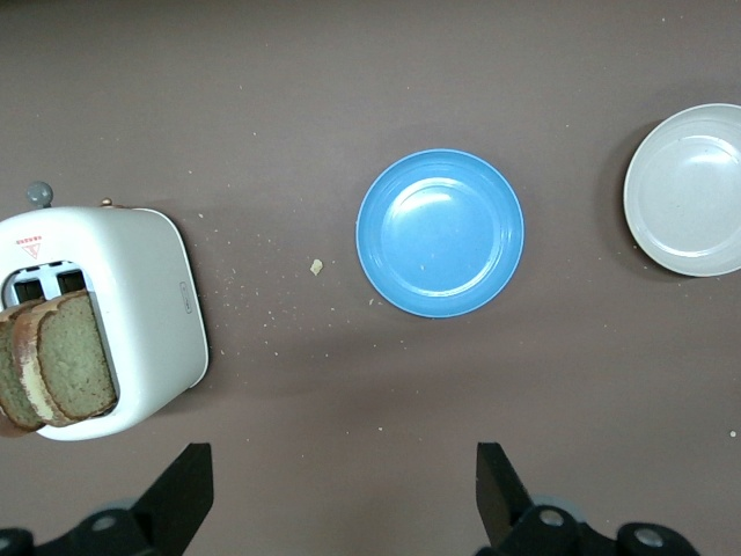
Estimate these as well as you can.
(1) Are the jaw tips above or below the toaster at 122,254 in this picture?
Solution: Below
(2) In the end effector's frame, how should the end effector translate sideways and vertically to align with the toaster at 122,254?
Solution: Left: 9.1 inches and up: 2.6 inches
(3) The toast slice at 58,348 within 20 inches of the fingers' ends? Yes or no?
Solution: Yes
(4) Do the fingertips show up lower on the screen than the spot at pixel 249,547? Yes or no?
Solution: No
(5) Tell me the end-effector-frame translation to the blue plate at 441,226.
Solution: Right: 3.6 inches, up: 3.8 inches and forward: 15.4 inches
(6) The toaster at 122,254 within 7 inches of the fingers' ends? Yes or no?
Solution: No
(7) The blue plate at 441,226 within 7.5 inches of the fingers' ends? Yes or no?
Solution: No
